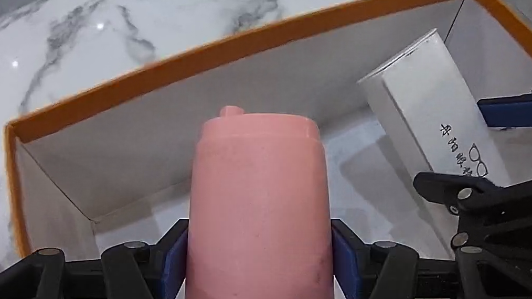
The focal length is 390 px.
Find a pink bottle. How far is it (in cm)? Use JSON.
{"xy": [260, 233], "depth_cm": 11.8}
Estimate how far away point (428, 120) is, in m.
0.19
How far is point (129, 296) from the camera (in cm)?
7.6
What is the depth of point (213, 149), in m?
0.13
